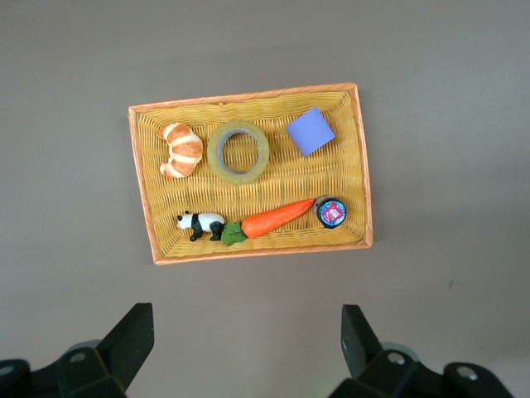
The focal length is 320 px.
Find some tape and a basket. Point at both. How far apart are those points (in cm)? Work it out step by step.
Tape: pixel (233, 128), depth ≈ 55.7 cm
Basket: pixel (335, 170), depth ≈ 60.3 cm
Offset in the image plane ≈ 20.0 cm
Depth offset = 60.3 - 55.7 = 4.6 cm
Distance = sqrt(offset in the image plane^2 + depth offset^2) = sqrt(20.0^2 + 4.6^2) = 20.5 cm
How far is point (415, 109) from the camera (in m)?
0.60
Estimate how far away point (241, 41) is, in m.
0.59
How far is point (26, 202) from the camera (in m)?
0.64
